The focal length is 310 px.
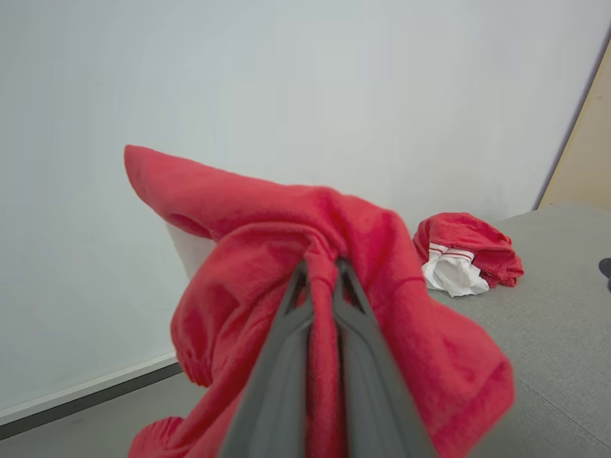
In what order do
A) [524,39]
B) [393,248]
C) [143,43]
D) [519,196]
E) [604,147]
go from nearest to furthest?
1. [393,248]
2. [143,43]
3. [524,39]
4. [604,147]
5. [519,196]

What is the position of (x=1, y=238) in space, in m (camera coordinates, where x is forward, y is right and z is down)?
(0.456, -0.451, 0.014)

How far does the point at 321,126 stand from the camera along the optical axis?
674mm

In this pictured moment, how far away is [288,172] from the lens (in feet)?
2.221

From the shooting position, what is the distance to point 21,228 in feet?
1.524

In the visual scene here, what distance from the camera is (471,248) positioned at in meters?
0.507

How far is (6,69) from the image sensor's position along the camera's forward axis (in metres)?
0.390

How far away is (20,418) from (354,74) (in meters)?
0.951

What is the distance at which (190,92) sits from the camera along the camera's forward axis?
1.692 ft

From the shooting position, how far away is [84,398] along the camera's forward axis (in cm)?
63.0

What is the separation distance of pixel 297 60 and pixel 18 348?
716 millimetres

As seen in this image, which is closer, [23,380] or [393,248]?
[393,248]

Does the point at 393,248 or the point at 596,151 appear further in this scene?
the point at 596,151

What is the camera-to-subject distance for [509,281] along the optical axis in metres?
0.525

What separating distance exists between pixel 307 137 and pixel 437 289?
1.314 ft

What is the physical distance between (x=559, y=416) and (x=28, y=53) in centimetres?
82.3

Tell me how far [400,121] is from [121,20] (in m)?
0.608

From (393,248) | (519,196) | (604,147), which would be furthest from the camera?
(519,196)

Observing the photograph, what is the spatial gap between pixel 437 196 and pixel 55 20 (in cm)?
99.2

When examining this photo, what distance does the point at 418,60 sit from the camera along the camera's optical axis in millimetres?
731

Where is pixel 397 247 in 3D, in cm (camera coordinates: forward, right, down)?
(10.0, 3.0, 0.6)

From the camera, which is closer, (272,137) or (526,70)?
(272,137)

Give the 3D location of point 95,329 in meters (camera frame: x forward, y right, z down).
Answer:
(0.589, -0.403, 0.194)
